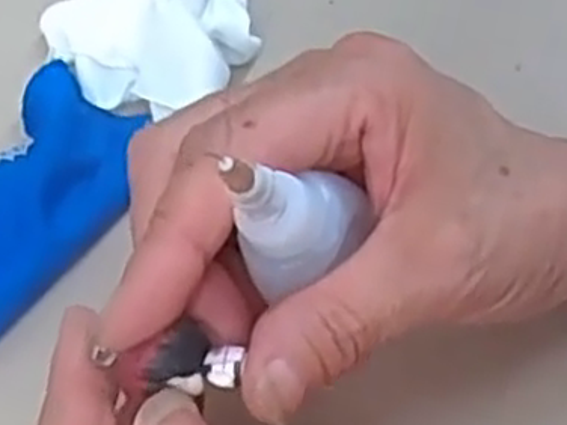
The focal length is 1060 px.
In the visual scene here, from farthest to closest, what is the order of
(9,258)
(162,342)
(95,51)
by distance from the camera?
(95,51)
(9,258)
(162,342)

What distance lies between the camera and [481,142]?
0.801 feet

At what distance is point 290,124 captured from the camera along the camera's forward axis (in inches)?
8.85

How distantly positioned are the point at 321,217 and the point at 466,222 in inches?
1.35

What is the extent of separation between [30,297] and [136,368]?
9.8 centimetres

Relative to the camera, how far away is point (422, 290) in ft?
0.75

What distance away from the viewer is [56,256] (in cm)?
31.3

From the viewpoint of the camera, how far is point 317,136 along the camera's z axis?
8.87 inches

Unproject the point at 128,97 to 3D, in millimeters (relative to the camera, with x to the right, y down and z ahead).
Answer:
(-50, -37, 344)

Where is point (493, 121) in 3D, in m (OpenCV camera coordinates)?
(0.051, -0.022, 0.251)

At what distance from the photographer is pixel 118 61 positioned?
0.35 meters

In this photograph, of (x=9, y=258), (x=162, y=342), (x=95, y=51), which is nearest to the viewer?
(x=162, y=342)

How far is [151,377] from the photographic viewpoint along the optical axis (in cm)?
22.2

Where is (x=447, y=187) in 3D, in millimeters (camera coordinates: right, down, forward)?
(37, -6, 235)

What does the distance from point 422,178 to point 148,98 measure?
0.431ft

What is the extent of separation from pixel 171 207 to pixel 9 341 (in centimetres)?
10.4

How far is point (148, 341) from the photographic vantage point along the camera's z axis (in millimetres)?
223

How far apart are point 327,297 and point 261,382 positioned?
0.02 m

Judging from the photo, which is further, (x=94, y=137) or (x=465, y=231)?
(x=94, y=137)

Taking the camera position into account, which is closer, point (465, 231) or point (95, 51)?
point (465, 231)

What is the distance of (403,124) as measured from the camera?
233mm

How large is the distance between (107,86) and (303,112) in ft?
0.46
